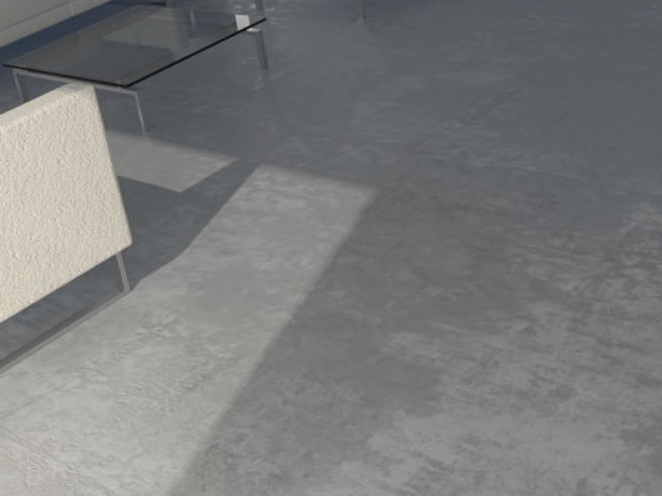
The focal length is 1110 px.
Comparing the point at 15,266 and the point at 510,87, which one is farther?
the point at 510,87

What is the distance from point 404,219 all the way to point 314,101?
3.36 ft

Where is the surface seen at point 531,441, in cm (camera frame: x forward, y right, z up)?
(217, 38, -37)

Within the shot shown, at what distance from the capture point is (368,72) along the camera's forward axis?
4.10 meters

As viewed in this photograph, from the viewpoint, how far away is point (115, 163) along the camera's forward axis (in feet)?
12.1

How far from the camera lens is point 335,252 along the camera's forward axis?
9.61 feet

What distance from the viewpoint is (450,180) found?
3212 millimetres

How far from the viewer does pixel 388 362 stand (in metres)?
2.46

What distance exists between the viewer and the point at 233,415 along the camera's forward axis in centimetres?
236

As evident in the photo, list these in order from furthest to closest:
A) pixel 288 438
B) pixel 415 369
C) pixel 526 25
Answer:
pixel 526 25 > pixel 415 369 > pixel 288 438

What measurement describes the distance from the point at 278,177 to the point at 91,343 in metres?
0.94

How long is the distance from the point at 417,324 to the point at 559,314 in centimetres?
31

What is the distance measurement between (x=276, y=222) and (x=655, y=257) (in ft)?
3.34

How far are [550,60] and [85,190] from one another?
6.38 feet

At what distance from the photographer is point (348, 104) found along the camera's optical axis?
3852 millimetres

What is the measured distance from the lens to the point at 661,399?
7.32 feet

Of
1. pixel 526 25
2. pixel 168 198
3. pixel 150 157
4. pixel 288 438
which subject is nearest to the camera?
pixel 288 438

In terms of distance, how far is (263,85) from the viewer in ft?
13.6

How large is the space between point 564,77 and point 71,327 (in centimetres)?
191

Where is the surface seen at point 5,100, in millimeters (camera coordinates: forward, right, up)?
(4469, -1346, 613)

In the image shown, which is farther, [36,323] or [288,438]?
[36,323]

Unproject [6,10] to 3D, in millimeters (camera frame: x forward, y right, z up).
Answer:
(4587, -1377, 1013)

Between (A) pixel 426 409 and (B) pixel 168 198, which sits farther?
(B) pixel 168 198
